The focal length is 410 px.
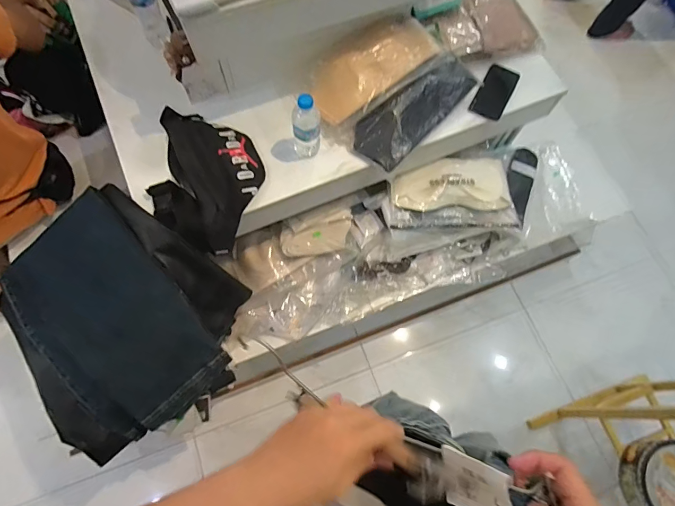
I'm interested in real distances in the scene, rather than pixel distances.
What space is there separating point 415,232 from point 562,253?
0.640 meters

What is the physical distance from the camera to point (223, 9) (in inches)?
27.27

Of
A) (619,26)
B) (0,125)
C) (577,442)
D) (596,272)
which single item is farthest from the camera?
(619,26)

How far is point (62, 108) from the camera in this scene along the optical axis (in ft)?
3.976

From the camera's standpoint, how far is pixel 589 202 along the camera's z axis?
1429 mm

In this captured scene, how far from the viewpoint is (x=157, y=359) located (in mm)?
848

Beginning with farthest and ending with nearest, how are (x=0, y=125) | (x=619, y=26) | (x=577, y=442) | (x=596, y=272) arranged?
(x=619, y=26), (x=596, y=272), (x=577, y=442), (x=0, y=125)

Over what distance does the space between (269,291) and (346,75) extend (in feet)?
1.855

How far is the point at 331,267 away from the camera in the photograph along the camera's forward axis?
1101 mm

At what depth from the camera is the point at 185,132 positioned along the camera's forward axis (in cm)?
91.1

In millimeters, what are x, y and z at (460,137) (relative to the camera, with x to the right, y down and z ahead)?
(306, -287, 1018)

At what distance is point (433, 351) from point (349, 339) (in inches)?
11.59

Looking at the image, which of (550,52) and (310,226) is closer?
(310,226)

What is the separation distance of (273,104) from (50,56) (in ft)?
2.411

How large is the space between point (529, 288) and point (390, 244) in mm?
697

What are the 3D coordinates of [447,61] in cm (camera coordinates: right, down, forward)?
(25.6, -44.7, 95.4)

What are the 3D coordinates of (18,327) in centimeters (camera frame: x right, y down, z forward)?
(-65.1, 15.2, 83.3)

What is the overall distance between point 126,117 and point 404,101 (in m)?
0.646

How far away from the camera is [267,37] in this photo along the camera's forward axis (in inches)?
34.32

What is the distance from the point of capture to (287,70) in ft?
3.210

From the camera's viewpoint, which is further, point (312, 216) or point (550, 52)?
point (550, 52)

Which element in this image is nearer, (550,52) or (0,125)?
(0,125)

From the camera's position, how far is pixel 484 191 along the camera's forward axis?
1061mm
